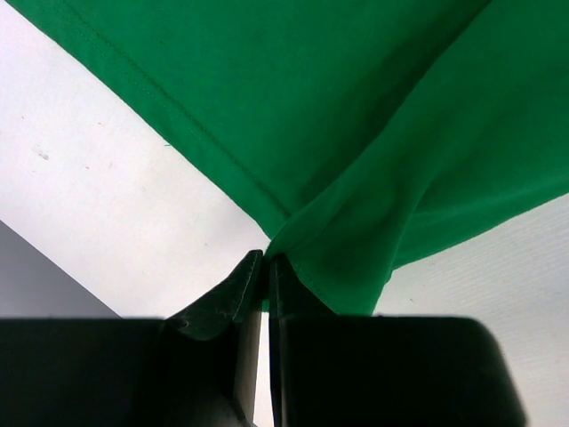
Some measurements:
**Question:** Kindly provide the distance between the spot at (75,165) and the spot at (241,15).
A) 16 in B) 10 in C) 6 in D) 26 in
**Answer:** C

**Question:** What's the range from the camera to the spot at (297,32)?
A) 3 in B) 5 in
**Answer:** B

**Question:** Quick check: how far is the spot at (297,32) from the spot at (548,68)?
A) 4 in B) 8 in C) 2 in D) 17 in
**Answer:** A

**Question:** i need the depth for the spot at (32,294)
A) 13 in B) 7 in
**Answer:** A

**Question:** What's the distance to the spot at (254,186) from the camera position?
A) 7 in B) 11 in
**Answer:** A

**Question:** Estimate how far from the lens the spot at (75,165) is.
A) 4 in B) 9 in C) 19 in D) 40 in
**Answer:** B

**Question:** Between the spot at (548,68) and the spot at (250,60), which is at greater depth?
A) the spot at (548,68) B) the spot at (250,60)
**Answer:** B

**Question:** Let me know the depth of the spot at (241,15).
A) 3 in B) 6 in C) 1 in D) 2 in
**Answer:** B

